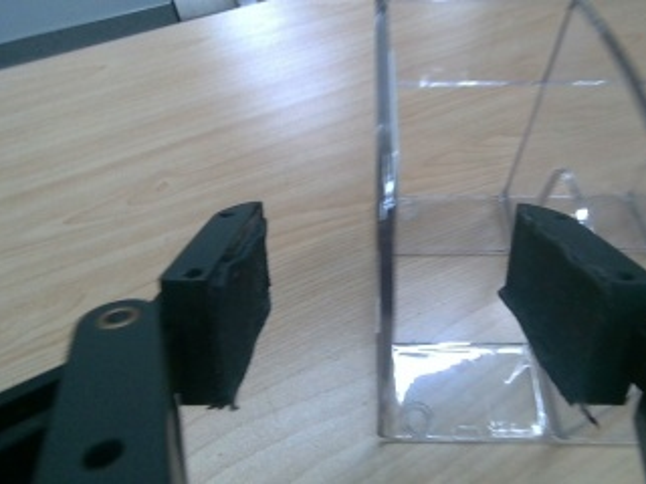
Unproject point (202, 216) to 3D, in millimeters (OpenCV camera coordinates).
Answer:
(-74, -16, 282)

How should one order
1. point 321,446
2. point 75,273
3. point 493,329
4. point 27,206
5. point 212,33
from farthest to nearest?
point 212,33 → point 27,206 → point 75,273 → point 493,329 → point 321,446

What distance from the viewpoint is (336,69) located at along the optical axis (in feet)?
1.180

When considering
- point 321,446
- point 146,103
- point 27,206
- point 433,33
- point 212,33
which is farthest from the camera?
point 212,33

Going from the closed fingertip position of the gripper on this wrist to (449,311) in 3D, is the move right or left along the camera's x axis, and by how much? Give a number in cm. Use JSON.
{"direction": "right", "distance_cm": 4.8}

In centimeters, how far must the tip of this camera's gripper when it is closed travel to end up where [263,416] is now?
13.6

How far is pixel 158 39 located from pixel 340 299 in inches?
12.42

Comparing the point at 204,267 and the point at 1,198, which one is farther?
the point at 1,198

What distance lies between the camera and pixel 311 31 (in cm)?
39.7

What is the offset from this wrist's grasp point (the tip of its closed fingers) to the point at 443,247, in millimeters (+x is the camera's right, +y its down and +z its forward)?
(51, 1, 142)

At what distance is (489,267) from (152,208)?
212mm

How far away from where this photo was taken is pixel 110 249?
0.902 ft

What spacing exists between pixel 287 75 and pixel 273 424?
269 millimetres

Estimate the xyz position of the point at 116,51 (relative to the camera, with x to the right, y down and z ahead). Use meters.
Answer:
(-0.181, -0.168, 0.401)

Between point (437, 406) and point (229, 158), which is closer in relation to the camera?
point (437, 406)

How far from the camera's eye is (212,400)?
3.20 inches

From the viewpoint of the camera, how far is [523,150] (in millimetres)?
290

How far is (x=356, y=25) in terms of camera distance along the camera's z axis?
396mm

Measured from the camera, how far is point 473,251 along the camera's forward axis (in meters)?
0.249

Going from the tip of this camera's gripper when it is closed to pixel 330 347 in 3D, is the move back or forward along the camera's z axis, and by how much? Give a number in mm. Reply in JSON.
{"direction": "forward", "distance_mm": 115}

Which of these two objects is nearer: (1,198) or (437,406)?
(437,406)

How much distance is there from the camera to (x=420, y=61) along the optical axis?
14.08 inches

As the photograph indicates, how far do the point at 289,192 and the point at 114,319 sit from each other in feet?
0.712

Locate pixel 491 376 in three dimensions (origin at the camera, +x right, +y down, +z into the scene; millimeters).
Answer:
(83, 66, 207)

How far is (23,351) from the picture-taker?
0.792 ft

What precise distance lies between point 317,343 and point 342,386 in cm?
2.5

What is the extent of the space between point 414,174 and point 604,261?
0.710 ft
